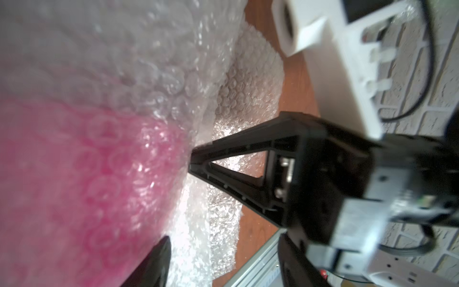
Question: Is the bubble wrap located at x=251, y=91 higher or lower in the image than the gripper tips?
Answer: higher

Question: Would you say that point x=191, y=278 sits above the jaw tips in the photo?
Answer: no

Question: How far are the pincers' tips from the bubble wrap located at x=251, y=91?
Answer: 6.2 inches

